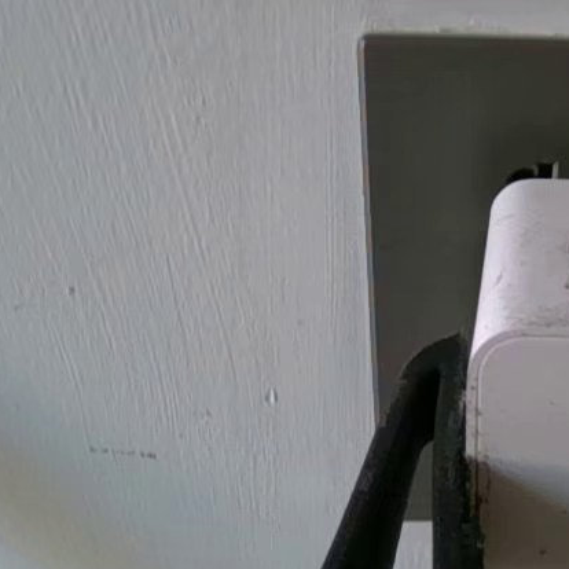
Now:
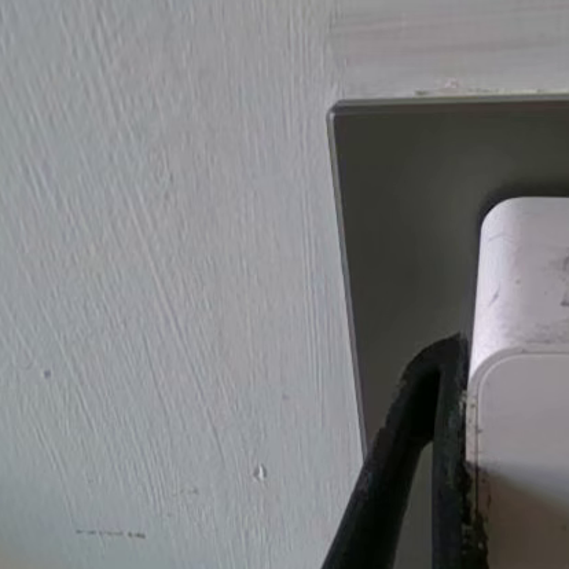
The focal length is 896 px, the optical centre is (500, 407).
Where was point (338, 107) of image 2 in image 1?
[367, 39]
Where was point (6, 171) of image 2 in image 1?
[45, 88]
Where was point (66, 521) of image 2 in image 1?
[81, 439]
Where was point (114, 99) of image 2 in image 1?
[154, 23]
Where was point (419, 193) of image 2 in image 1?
[440, 124]
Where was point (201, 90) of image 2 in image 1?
[237, 17]
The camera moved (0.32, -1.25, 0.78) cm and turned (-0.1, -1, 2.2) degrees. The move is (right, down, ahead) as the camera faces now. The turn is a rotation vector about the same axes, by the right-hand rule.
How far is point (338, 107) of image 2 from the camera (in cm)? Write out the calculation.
Same point in image 1: (367, 39)
Lens distortion: small
Corrected for the turn = (367, 39) rotated by (0.1, 1, -2.2) degrees = (369, 43)
Shift in y = 43 − 107 = -64 px
Pixels from centre = 43 − 407 = -364 px
Depth = (focal length × move down − pixels from centre × move ahead) ÷ shift = (896 × (-1.25) − (-364) × 0.78) ÷ (-64) = (-1120 − (-283.92)) ÷ (-64) = -836.08 ÷ (-64) = 13.1 cm
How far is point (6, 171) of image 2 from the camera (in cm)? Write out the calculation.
Same point in image 1: (45, 88)
Lens distortion: small
Corrected for the turn = (45, 88) rotated by (0.1, 1, -2.2) degrees = (52, 106)
Shift in y = 106 − 171 = -65 px
Pixels from centre = 106 − 407 = -301 px
Depth = (focal length × move down − pixels from centre × move ahead) ÷ shift = (896 × (-1.25) − (-301) × 0.78) ÷ (-65) = (-1120 − (-234.78)) ÷ (-65) = -885.22 ÷ (-65) = 13.6 cm
